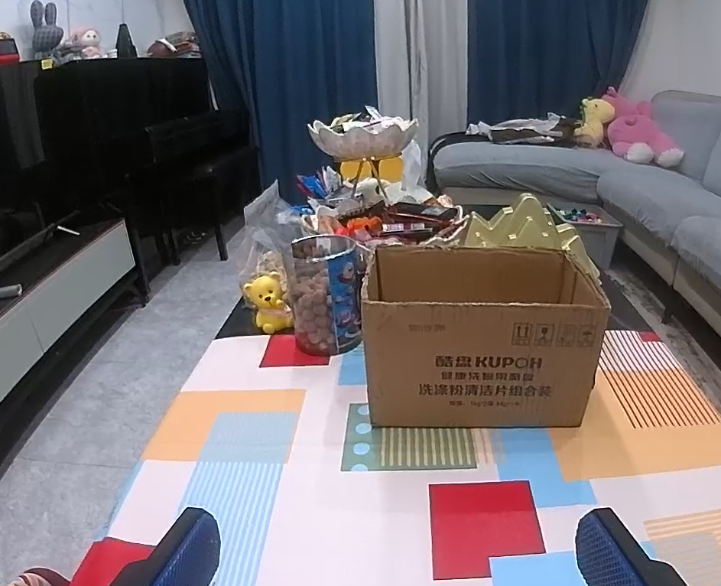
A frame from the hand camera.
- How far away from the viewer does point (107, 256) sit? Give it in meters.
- approximately 1.60 meters
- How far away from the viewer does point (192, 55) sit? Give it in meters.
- approximately 2.55 meters
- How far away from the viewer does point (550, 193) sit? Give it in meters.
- approximately 2.00 meters
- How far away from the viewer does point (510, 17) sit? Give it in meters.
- approximately 2.40 meters
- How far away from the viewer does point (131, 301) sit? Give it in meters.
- approximately 1.90 meters
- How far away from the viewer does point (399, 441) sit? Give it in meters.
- approximately 0.47 meters
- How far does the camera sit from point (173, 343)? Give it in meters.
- approximately 1.54 meters
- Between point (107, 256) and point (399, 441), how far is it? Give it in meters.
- approximately 1.54 meters
